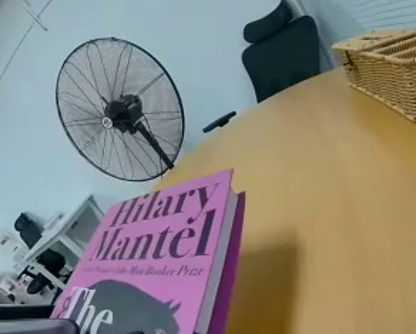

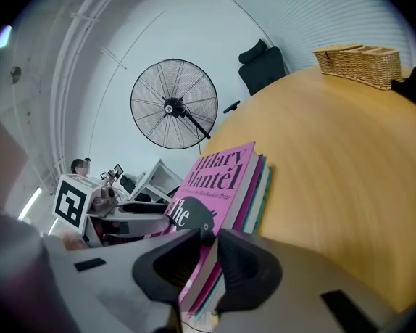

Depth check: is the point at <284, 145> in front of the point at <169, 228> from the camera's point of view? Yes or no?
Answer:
no
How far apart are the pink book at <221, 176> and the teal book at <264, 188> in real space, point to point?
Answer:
69 mm
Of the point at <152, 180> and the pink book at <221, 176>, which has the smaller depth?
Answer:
the pink book at <221, 176>
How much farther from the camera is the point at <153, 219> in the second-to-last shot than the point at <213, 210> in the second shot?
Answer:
37 mm
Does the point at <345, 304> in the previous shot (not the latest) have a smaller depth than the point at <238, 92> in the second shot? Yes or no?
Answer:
yes
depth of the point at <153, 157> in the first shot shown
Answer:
1160 mm
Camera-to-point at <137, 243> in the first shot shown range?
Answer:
148 mm
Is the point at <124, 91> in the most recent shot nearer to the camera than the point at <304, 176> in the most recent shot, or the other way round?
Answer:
the point at <304, 176> in the most recent shot
